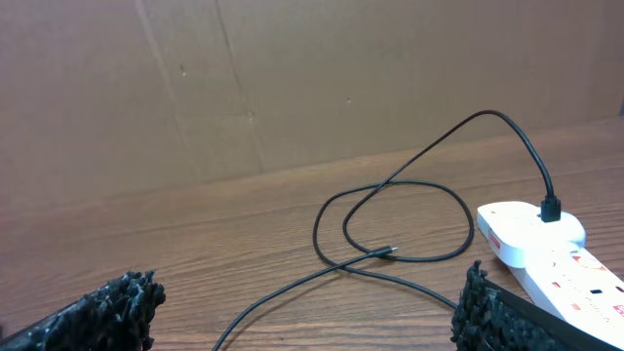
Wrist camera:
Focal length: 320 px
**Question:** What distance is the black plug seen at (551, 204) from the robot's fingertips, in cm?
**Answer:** 27.5 cm

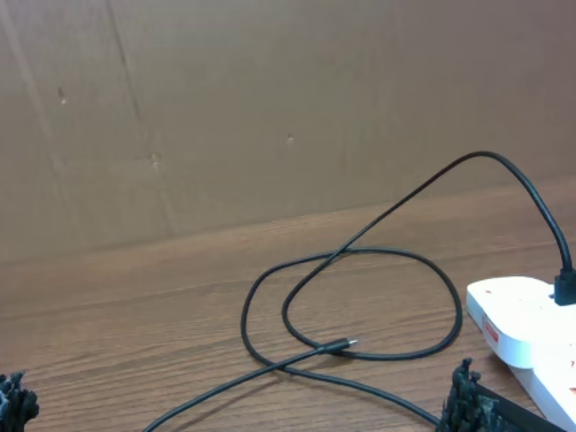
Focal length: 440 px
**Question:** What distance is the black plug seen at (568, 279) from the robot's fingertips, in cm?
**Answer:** 27.5 cm

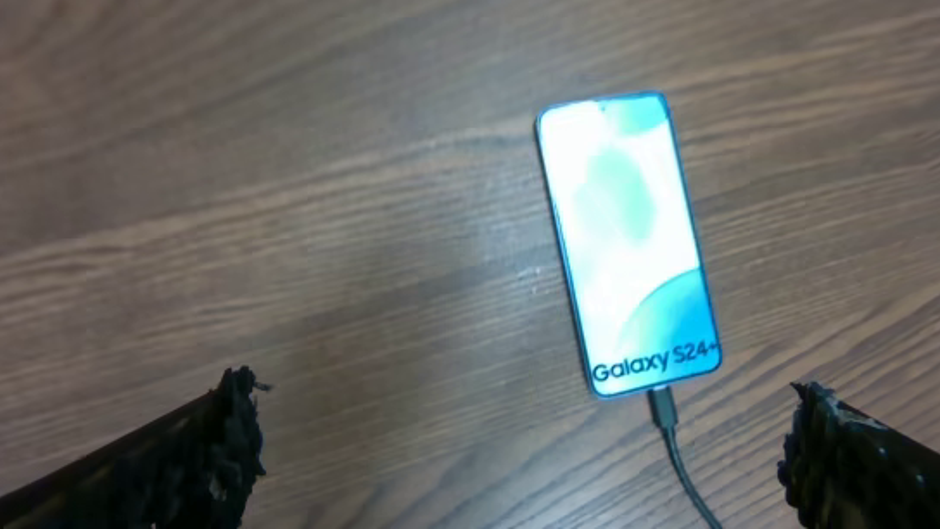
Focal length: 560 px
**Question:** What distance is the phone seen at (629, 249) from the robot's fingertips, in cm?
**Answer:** 21.7 cm

